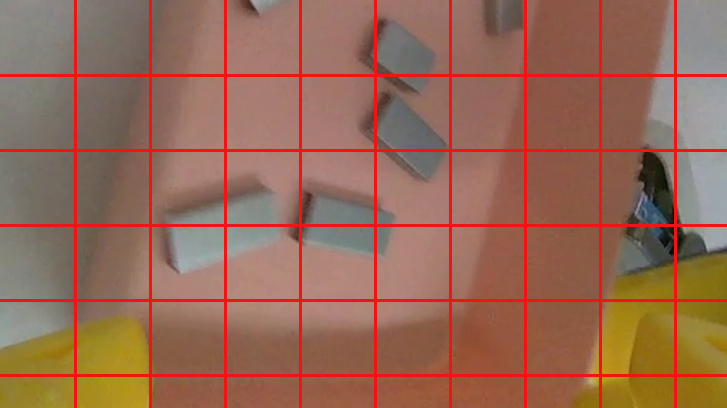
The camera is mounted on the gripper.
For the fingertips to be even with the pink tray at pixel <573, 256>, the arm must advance 0.08 meters.
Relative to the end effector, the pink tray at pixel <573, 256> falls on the right.
